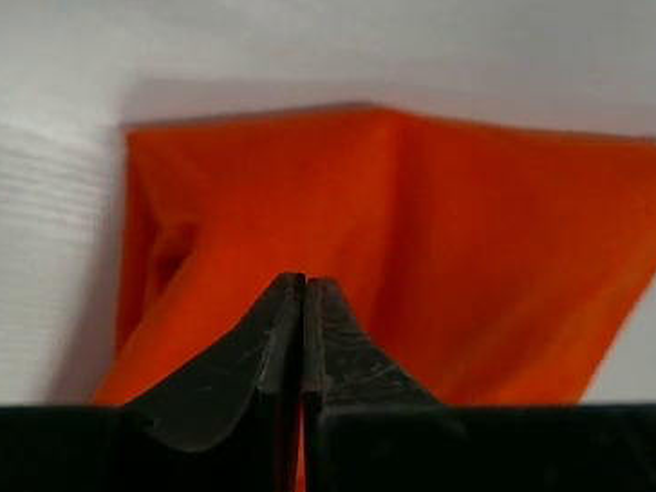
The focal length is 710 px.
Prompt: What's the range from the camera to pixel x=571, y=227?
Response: Approximately 25.9 centimetres

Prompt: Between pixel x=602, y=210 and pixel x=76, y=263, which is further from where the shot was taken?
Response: Pixel x=602, y=210

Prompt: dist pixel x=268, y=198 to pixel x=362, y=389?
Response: Approximately 12.4 centimetres

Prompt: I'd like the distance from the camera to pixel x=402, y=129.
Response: Approximately 22.4 centimetres

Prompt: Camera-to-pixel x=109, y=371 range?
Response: Approximately 21.2 centimetres

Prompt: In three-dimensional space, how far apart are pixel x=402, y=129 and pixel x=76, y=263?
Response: Approximately 10.7 centimetres

